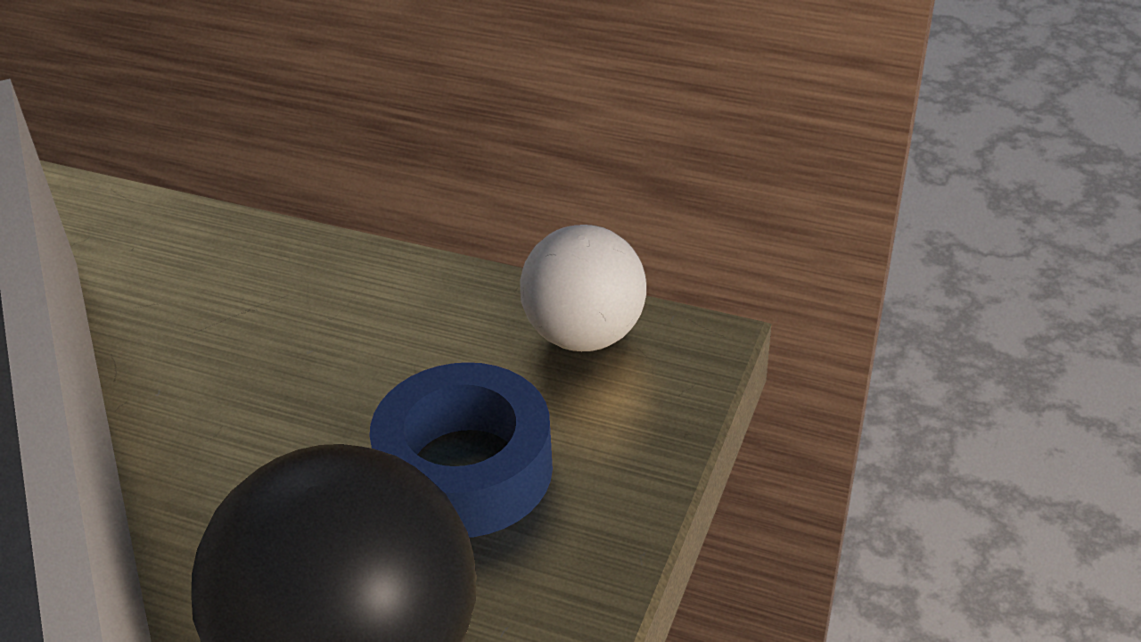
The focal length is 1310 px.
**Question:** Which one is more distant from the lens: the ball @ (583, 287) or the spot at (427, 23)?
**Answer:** The spot at (427, 23)

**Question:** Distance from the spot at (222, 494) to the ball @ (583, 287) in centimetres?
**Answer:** Roughly 12.1 centimetres

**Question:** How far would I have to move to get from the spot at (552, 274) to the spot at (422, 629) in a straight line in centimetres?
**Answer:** Roughly 13.7 centimetres

